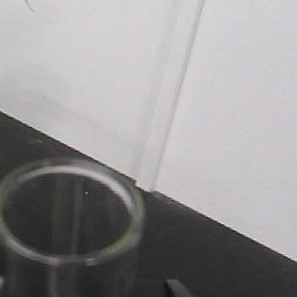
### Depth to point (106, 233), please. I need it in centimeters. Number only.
9.9

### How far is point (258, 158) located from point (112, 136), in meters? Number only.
0.229

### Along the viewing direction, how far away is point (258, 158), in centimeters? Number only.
84.0

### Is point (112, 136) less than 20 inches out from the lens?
No.

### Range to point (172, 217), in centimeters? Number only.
87.8

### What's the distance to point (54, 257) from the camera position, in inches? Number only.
3.4

